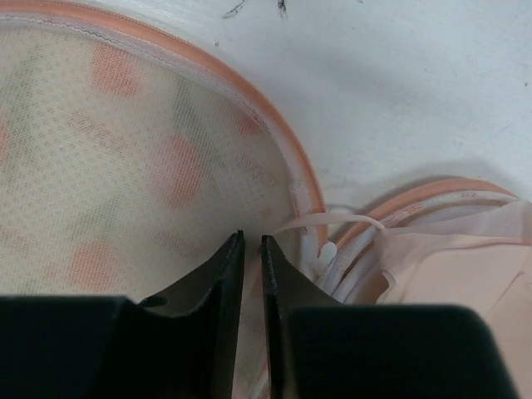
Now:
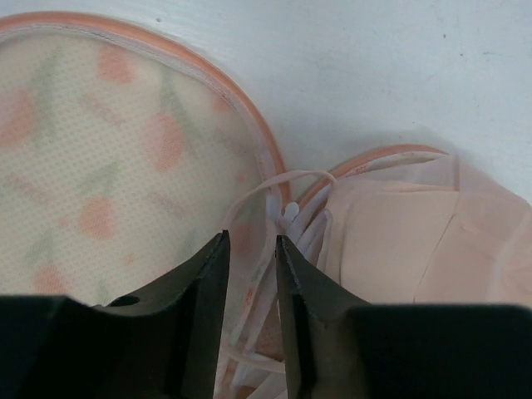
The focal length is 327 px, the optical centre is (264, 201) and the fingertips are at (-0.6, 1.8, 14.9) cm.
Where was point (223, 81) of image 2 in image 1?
[255, 98]
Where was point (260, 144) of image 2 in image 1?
[296, 175]
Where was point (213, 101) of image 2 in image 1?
[240, 122]
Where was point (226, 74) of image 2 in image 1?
[260, 90]
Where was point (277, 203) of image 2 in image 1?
[312, 244]
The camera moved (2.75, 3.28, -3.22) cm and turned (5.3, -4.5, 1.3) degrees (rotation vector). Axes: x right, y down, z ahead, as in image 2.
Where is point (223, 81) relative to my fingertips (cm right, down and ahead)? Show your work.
Same point in image 1: (255, 98)
Lens distortion: small
Without the rotation = (255, 98) rotated by (-5.3, 4.5, -1.3) degrees = (279, 130)
Disparity in x = 279 - 223 = 56 px
Pixels from centre = 279 - 264 = 15 px
Depth = (focal length * move right - pixels from centre * move ahead) / disparity = (327 * 2.75 - 15 * (-3.22)) / 56 = (899.25 - (-48.3)) / 56 = 947.55 / 56 = 16.9 cm
Right of the camera = (x - centre x) * depth / focal length = (223 - 264) * 16.9 / 327 = -2.1 cm
Down from the camera = (y - centre y) * depth / focal length = (81 - 201) * 16.9 / 327 = -6.2 cm
Offset = (right, down, depth) - fingertips = (-2.1, -6.2, 16.9) - (-0.6, 1.8, 14.9) = (-1.5, -8.0, 2.0) cm
Between the fingers? no
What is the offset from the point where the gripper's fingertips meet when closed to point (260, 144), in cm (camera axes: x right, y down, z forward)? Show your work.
Same point in image 1: (296, 175)
Lens distortion: small
Without the rotation = (296, 175) rotated by (-5.3, 4.5, -1.3) degrees = (322, 204)
Disparity in x = 322 - 260 = 62 px
Pixels from centre = 322 - 264 = 58 px
Depth = (focal length * move right - pixels from centre * move ahead) / disparity = (327 * 2.75 - 58 * (-3.22)) / 62 = (899.25 - (-186.76)) / 62 = 1086.01 / 62 = 17.5 cm
Right of the camera = (x - centre x) * depth / focal length = (260 - 264) * 17.5 / 327 = -0.2 cm
Down from the camera = (y - centre y) * depth / focal length = (144 - 201) * 17.5 / 327 = -3.1 cm
Offset = (right, down, depth) - fingertips = (-0.2, -3.1, 17.5) - (-0.6, 1.8, 14.9) = (0.4, -4.9, 2.6) cm
Between the fingers? no
